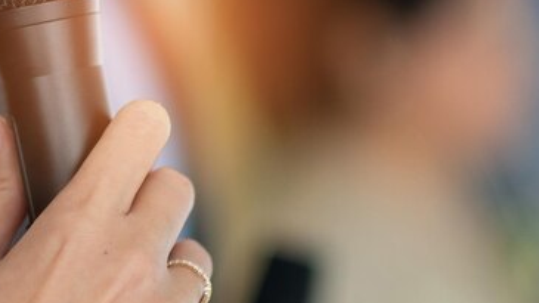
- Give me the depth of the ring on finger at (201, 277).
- 54.4 centimeters.
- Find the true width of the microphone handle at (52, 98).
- 3.3 centimeters.
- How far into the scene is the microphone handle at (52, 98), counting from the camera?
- 52.6 centimeters.
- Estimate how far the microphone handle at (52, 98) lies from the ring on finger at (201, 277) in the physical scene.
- 8.1 centimeters.
